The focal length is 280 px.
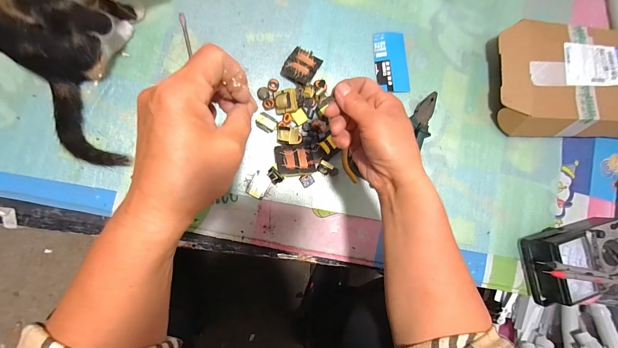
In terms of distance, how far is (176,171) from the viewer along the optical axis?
17.1 centimetres

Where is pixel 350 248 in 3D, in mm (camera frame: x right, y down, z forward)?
(68, 122, 460)

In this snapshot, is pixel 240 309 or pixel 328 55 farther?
pixel 240 309

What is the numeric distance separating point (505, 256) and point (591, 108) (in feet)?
0.97

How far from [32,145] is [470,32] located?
742 millimetres

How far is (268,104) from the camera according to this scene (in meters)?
0.45

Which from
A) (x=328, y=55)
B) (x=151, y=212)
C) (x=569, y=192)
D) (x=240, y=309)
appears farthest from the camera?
(x=240, y=309)

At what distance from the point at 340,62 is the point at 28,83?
0.47 metres

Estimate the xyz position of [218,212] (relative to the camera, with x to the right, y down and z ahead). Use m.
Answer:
(-0.141, 0.060, 0.433)

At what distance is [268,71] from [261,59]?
0.02m

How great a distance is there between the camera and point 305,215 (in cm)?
45.3

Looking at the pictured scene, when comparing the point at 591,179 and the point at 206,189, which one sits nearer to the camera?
the point at 206,189

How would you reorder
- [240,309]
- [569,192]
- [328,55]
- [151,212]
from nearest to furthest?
1. [151,212]
2. [328,55]
3. [569,192]
4. [240,309]

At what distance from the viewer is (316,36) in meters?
0.48

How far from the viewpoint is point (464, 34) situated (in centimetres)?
52.1

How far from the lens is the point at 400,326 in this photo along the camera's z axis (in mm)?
279

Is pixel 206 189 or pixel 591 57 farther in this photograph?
pixel 591 57

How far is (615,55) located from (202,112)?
2.352ft

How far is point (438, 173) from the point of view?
1.611 ft

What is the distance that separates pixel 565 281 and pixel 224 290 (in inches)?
27.30

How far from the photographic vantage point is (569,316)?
0.67m

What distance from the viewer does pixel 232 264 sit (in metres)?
0.71

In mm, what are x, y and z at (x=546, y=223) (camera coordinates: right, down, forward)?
(441, 92, 518)
